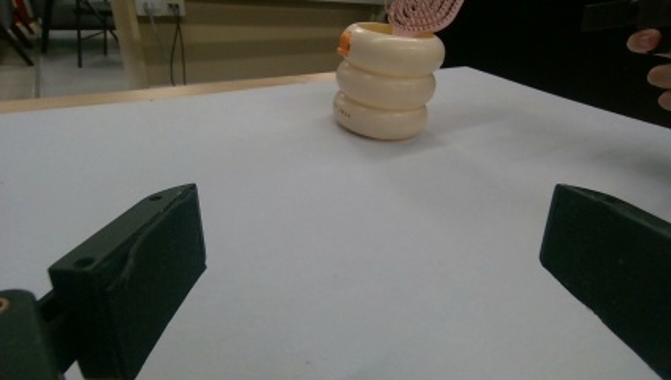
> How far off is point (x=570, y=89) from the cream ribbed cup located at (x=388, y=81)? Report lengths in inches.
22.5
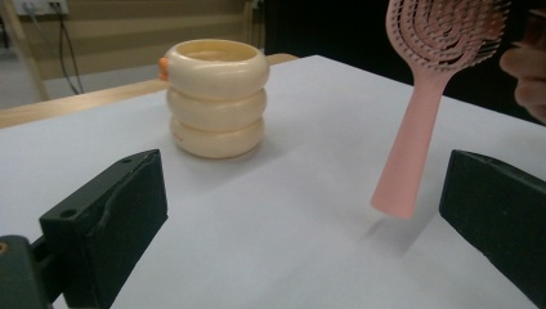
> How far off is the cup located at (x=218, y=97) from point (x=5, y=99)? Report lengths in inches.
86.1
